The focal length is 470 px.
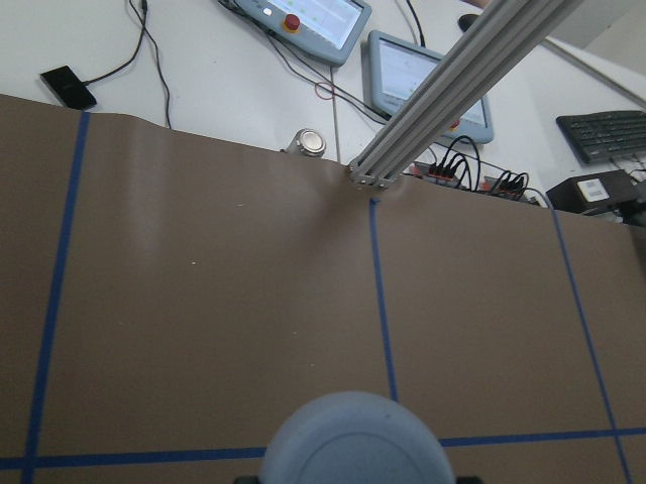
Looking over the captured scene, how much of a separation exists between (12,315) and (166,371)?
163mm

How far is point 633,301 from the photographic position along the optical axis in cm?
87.5

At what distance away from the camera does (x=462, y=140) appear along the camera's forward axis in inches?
40.44

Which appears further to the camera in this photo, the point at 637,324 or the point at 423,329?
the point at 637,324

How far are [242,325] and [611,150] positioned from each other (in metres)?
1.137

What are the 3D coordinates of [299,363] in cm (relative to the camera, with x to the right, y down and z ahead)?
(-2.9, 14.6, 57.3)

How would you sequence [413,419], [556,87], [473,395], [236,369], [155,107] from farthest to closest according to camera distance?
1. [556,87]
2. [155,107]
3. [473,395]
4. [236,369]
5. [413,419]

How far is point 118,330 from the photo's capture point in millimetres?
507

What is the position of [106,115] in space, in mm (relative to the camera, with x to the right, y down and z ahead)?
(-276, -164, 596)

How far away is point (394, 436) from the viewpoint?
187 mm

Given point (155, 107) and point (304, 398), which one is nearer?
point (304, 398)

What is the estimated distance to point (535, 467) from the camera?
2.132 feet

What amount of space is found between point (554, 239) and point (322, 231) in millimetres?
465

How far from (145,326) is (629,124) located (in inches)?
55.79

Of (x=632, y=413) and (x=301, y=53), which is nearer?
(x=632, y=413)

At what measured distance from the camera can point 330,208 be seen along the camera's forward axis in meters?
0.682

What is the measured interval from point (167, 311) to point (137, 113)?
36.2cm

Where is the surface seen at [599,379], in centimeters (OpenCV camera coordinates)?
(45.1, 22.2, 76.3)

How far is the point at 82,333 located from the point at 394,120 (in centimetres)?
45.0

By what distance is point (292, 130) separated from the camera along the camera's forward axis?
85.0 cm

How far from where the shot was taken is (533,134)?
3.794 feet

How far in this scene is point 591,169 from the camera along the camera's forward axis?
3.924 ft

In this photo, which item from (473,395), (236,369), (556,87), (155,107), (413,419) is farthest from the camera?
(556,87)
